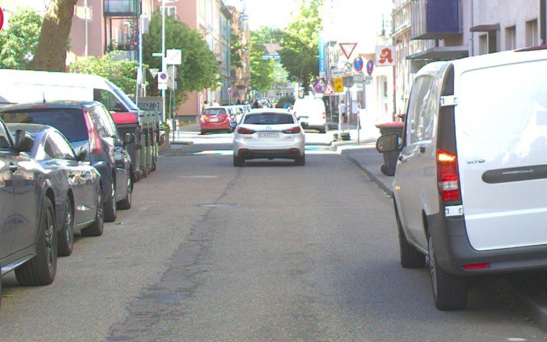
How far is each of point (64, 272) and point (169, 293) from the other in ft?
4.21

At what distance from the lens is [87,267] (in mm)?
16242

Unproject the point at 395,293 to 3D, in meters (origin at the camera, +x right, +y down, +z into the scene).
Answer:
(1.01, 1.00, 14.07)

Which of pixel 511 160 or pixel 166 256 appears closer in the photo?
pixel 511 160

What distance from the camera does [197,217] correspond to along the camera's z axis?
2284cm

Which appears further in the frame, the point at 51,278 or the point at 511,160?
the point at 51,278

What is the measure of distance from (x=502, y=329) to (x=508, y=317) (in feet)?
2.27

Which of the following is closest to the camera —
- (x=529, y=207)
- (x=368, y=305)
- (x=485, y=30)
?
(x=529, y=207)

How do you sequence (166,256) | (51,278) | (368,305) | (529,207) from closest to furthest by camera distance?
(529,207)
(368,305)
(51,278)
(166,256)

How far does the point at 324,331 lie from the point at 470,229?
125 cm

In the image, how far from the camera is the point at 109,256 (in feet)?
57.2

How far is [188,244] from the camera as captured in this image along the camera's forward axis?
18.7 m

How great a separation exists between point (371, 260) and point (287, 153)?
25.3 metres

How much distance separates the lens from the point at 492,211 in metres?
11.9

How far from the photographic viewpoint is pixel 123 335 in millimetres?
11224

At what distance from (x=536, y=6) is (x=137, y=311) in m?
21.9

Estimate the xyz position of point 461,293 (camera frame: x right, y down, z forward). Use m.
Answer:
(1.39, 0.90, 12.60)

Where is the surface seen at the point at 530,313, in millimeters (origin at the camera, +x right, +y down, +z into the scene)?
(1914, 1052, 12704)

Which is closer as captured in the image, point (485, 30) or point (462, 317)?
point (462, 317)

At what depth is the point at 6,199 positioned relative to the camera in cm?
1126

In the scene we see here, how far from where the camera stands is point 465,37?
155ft

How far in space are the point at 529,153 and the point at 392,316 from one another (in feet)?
5.28

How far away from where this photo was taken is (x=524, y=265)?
11.9 m
